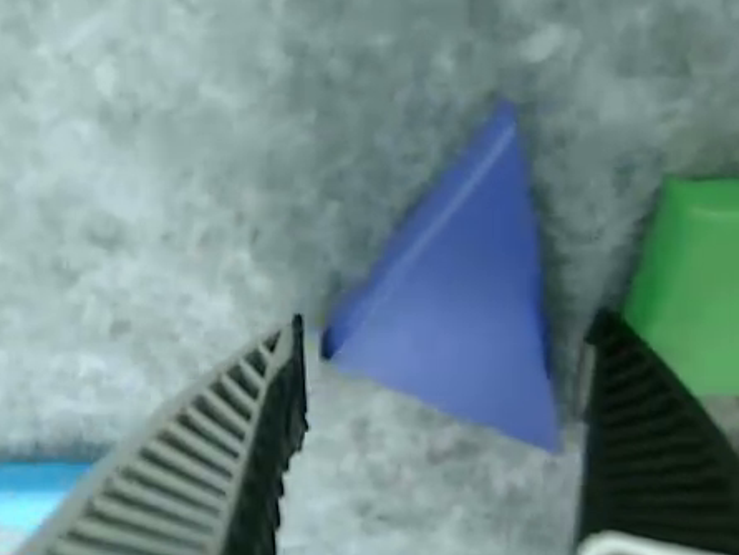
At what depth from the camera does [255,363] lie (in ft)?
0.37

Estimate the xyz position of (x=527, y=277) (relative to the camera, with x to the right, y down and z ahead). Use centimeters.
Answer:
(2.2, 0.0, 10.5)

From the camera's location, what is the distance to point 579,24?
90 mm

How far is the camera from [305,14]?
0.293 ft

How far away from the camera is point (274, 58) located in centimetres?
9.3

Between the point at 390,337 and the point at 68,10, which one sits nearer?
the point at 68,10

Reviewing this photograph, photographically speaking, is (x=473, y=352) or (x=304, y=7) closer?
(x=304, y=7)

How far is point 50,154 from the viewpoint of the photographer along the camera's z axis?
4.01 inches

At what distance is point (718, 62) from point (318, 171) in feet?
0.18

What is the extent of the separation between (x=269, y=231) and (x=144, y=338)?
3.1 cm

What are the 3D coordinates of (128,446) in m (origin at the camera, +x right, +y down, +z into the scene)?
(-0.030, 0.021, 0.094)

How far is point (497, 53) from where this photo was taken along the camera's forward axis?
9.2 cm

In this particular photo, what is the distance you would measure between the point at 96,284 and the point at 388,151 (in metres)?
0.05

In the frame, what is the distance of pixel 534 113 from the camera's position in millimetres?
98

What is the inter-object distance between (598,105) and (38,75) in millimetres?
72

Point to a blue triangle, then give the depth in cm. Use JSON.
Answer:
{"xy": [458, 299], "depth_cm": 10.7}

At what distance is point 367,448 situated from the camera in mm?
142

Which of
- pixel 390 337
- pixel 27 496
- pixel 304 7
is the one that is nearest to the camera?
pixel 304 7
